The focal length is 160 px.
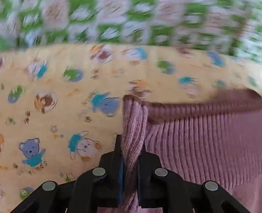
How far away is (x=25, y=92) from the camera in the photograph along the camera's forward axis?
0.178m

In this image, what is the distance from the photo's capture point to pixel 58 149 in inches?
6.18

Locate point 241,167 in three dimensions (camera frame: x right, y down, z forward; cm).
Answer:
(10.0, 5.8, 11.7)

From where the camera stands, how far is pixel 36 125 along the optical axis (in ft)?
0.536

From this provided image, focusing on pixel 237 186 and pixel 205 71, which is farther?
pixel 205 71

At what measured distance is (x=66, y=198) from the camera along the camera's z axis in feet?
0.211

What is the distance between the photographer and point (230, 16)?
0.197 metres

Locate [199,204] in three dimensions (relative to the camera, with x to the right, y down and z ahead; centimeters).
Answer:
(3.3, 4.8, 6.3)

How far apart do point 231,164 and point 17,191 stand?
0.720 feet

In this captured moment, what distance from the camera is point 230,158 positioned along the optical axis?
0.398 feet

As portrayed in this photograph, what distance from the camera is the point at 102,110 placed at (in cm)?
18.3

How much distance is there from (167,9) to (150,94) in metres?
0.122

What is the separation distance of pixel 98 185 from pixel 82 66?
16.6cm

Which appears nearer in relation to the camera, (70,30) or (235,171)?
(235,171)

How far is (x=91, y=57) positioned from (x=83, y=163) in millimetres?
136

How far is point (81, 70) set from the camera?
7.90 inches

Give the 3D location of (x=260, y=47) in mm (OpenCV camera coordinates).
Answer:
(280, -122, 252)

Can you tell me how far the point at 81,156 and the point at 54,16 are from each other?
18.2cm

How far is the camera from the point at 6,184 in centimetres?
13.1

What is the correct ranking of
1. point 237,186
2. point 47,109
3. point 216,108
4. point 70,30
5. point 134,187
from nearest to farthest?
point 134,187, point 237,186, point 216,108, point 47,109, point 70,30

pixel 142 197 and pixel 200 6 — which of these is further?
pixel 200 6

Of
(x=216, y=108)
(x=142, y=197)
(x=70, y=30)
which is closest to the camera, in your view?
(x=142, y=197)

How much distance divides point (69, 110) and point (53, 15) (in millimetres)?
132
